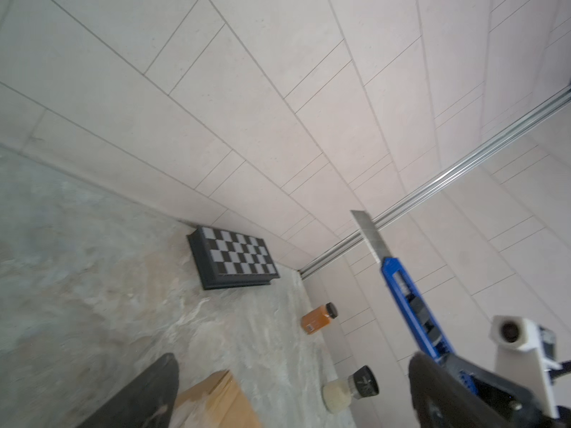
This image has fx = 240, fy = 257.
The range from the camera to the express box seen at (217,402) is 19.6 centimeters.
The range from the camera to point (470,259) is 66.0 centimeters.
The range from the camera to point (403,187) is 76.1 centimeters.
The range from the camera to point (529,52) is 52.1 centimeters.
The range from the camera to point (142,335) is 33.6 centimeters.
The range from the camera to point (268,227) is 70.2 centimeters.
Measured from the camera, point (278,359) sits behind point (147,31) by 20.2 centimeters.
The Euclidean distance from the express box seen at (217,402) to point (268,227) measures 51.8 centimeters.
